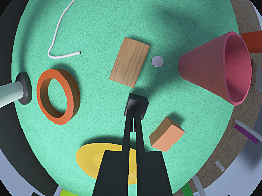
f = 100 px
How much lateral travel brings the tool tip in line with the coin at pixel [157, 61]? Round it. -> 4 centimetres right.
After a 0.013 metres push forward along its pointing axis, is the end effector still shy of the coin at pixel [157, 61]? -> Yes.
